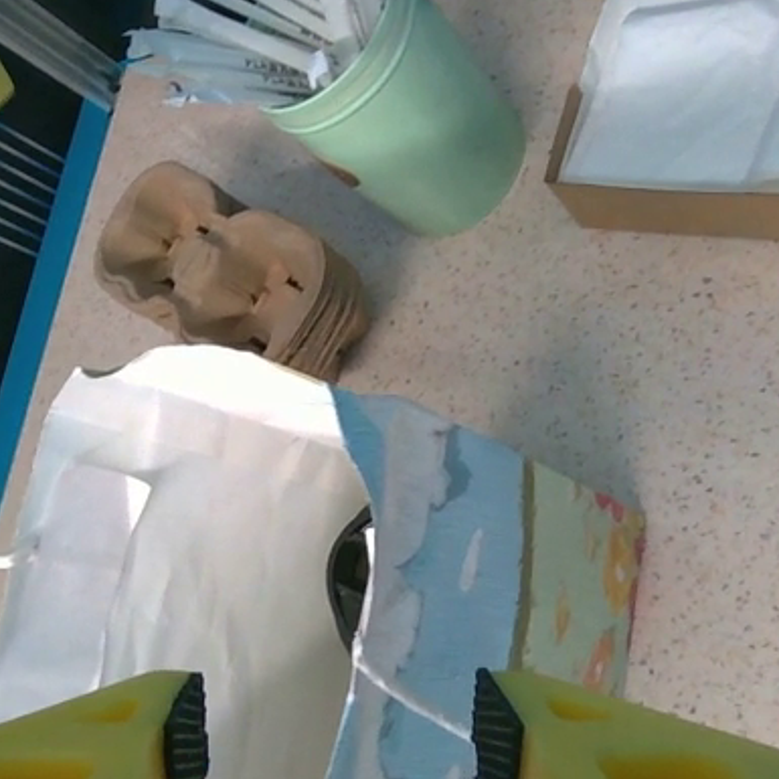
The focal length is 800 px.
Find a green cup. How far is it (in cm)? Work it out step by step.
Position in the image: (415, 128)
Opposite edges: (358, 188), (468, 49)
Apparent size = √((468 - 358)² + (188 - 49)²) = 177 px
Physical size ≈ 9.8 cm
Distance from the camera = focal length × physical size / apparent size = 800 × 9.8 / 177 = 44.3 cm
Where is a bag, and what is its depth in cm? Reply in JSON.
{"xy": [205, 476], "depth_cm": 32.3}
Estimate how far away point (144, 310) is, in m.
0.542
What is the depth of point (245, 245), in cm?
51.9
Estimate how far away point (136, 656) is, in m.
0.310
